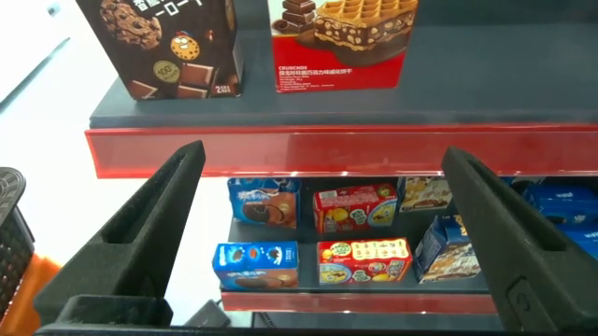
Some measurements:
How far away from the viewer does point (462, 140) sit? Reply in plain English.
About 23.4 cm from the camera.

